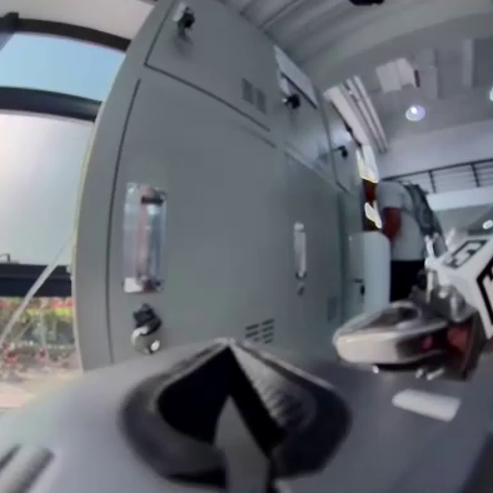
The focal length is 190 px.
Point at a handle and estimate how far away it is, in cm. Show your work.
Position in the image: (143, 238)
Opposite edges: (123, 237), (163, 240)
Apparent size = √((163 − 123)² + (240 − 237)²) = 40 px
True size ≈ 4.0 cm
Distance = focal length × true size / apparent size = 190 × 4.0 / 40 = 19.0 cm
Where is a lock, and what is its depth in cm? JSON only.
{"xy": [147, 324], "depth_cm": 15.2}
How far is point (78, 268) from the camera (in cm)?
14.1
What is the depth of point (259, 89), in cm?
32.6
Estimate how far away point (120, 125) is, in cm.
16.6
